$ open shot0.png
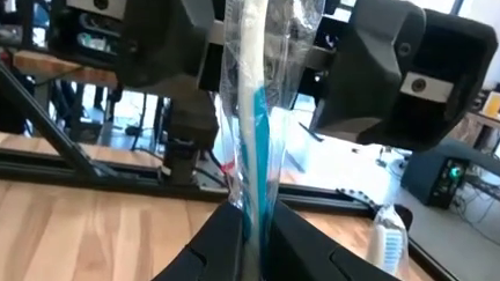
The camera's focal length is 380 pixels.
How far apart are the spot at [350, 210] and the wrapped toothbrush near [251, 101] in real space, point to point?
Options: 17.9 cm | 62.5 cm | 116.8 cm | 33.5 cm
62.5 cm
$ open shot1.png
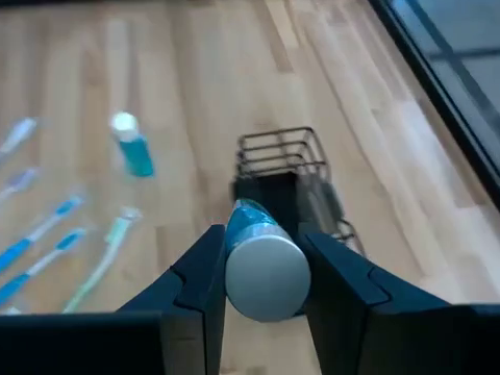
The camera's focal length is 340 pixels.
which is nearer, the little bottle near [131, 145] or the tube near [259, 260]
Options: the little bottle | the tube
the tube
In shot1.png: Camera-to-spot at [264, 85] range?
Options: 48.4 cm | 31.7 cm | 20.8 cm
48.4 cm
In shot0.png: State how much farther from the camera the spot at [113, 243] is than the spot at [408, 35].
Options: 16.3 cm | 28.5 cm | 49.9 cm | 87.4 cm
28.5 cm
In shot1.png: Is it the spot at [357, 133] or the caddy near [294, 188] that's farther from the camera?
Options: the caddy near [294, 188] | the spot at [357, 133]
the spot at [357, 133]
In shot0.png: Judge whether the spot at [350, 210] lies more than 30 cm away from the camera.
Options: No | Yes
Yes
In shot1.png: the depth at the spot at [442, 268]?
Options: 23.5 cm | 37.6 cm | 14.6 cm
37.6 cm
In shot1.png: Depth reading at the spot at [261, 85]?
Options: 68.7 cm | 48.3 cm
48.3 cm
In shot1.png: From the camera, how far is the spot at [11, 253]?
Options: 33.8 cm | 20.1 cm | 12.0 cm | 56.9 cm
33.8 cm
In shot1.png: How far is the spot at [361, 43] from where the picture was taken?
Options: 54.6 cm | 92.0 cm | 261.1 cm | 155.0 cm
54.6 cm
